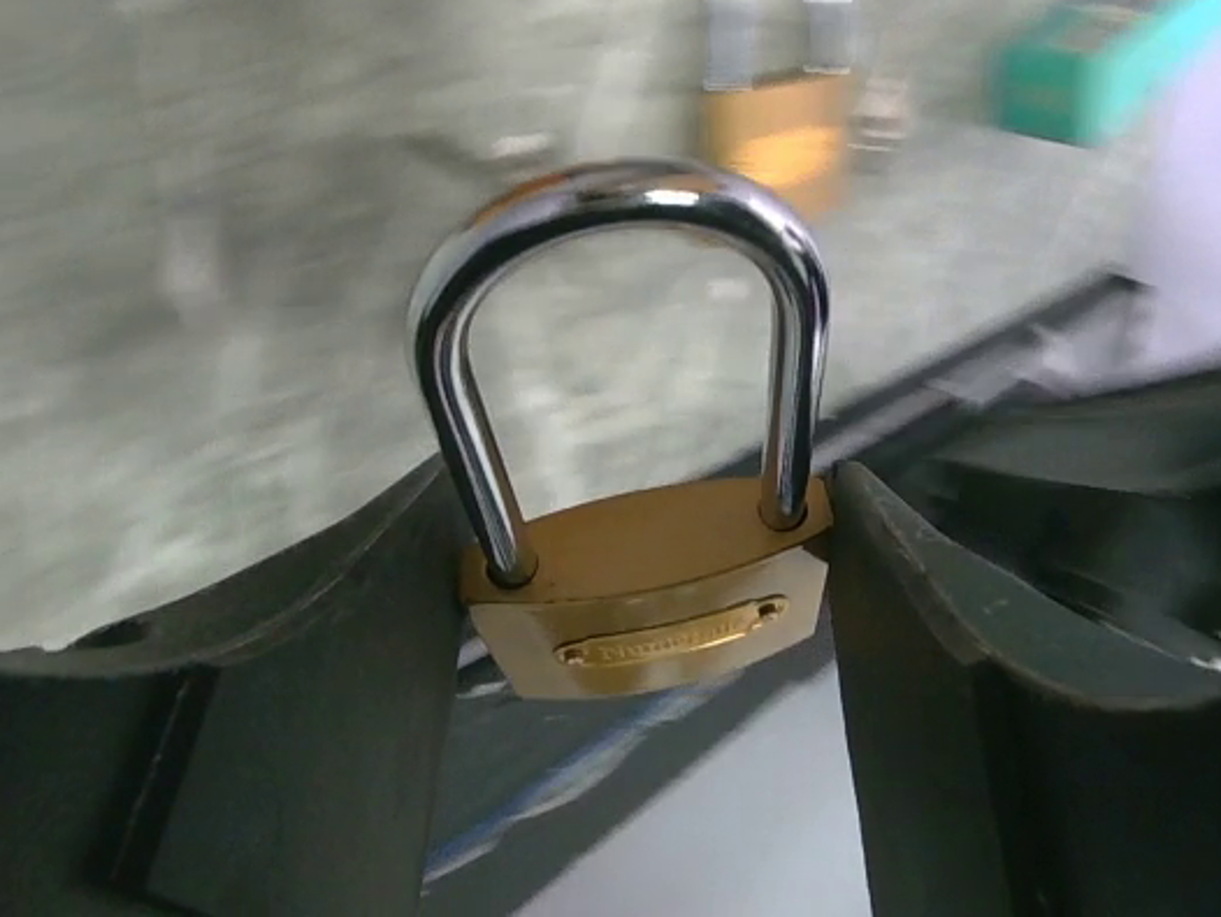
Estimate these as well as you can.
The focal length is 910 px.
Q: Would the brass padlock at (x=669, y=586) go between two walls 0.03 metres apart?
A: No.
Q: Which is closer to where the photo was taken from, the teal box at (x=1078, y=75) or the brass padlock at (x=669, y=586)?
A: Should be the brass padlock.
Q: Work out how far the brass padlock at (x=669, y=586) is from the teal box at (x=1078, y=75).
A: About 0.349 metres apart.
